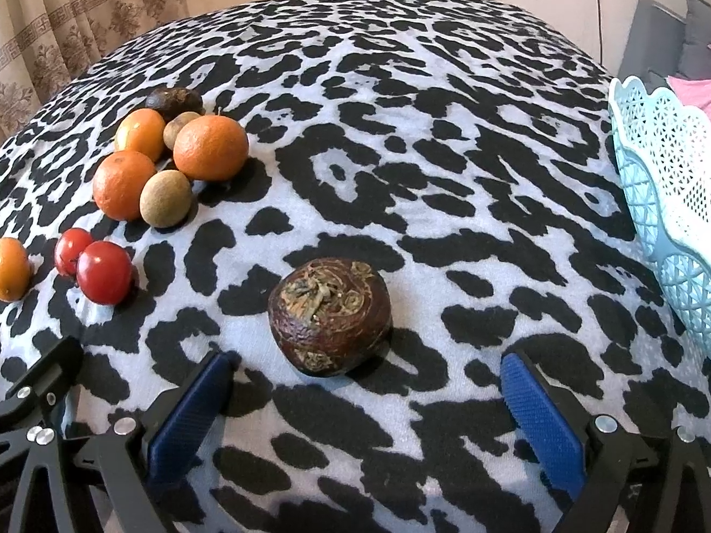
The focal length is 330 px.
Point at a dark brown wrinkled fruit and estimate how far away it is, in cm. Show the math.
Position in the image: (328, 312)
Endpoints: (279, 346), (383, 281)
Apparent size = sqrt((383 - 279)^2 + (346 - 281)^2) = 123 px
True size: about 4.0 cm
Distance from the camera = focal length * true size / apparent size = 330 * 4.0 / 123 = 10.7 cm
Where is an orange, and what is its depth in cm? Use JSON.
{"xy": [211, 149], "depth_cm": 13.7}
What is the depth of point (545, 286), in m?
0.12
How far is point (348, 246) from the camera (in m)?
0.14
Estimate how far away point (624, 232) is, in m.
0.14
